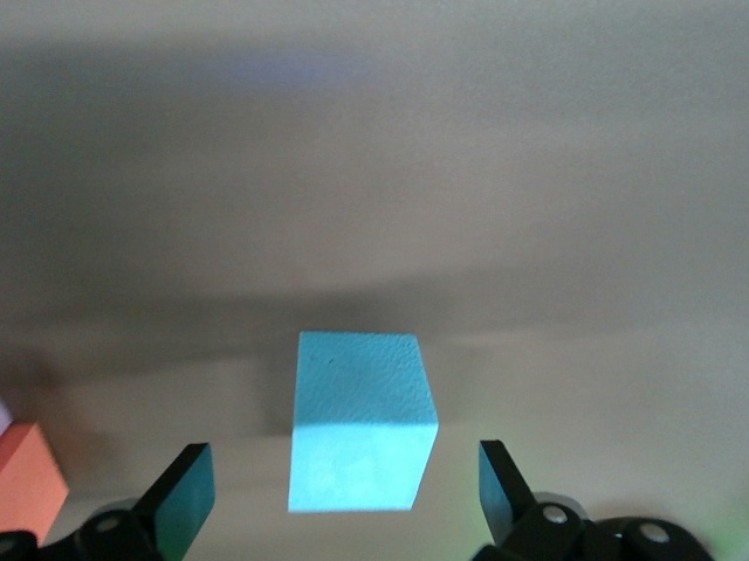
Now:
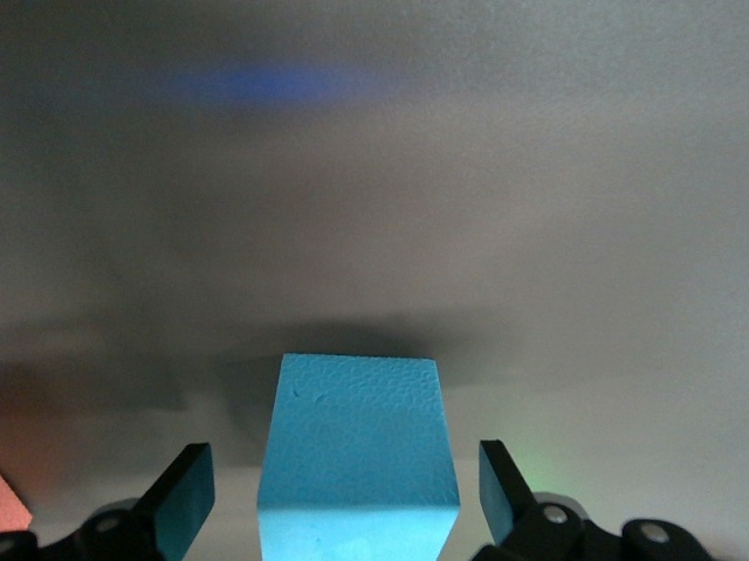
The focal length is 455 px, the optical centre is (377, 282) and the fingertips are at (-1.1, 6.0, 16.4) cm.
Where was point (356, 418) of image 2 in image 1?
[359, 373]
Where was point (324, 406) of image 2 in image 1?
[335, 366]
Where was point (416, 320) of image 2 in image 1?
[402, 291]
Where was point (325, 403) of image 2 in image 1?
[335, 364]
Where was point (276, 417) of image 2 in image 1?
[300, 374]
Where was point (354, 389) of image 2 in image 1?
[356, 354]
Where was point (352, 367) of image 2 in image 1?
[353, 340]
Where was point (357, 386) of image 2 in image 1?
[358, 352]
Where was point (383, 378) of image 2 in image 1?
[377, 347]
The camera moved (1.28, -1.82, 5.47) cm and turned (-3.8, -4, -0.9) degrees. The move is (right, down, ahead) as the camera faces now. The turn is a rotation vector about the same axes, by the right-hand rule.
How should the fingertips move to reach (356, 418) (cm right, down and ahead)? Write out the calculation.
In image 1: (359, 373)
Lens distortion: small
Corrected for the turn = (359, 373) rotated by (3.8, 4, 0.9) degrees = (390, 342)
Shift in y = 342 − 418 = -76 px
Pixels from centre = 342 − 282 = 60 px
Depth = (focal length × move down − pixels from centre × move ahead) / shift = (455 × (-1.82) − 60 × 5.47) / (-76) = (-828.1 − 328.2) / (-76) = -1156.3 / (-76) = 15.2 cm
Right of the camera = (x − centre x) × depth / focal length = (356 − 377) × 15.2 / 455 = -0.7 cm
Down from the camera = (y − centre y) × depth / focal length = (418 − 282) × 15.2 / 455 = 4.5 cm
Offset = (right, down, depth) − fingertips = (-0.7, 4.5, 15.2) − (-1.1, 6.0, 16.4) = (0.4, -1.5, -1.2) cm
Between the fingers? maybe
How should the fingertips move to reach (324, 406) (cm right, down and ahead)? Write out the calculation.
In image 1: (335, 366)
Lens distortion: small
Corrected for the turn = (335, 366) rotated by (3.8, 4, 0.9) degrees = (366, 334)
Shift in y = 334 − 406 = -72 px
Pixels from centre = 334 − 282 = 52 px
Depth = (focal length × move down − pixels from centre × move ahead) / shift = (455 × (-1.82) − 52 × 5.47) / (-72) = (-828.1 − 284.44) / (-72) = -1112.54 / (-72) = 15.5 cm
Right of the camera = (x − centre x) × depth / focal length = (324 − 377) × 15.5 / 455 = -1.8 cm
Down from the camera = (y − centre y) × depth / focal length = (406 − 282) × 15.5 / 455 = 4.2 cm
Offset = (right, down, depth) − fingertips = (-1.8, 4.2, 15.5) − (-1.1, 6.0, 16.4) = (-0.7, -1.8, -0.9) cm
Between the fingers? no
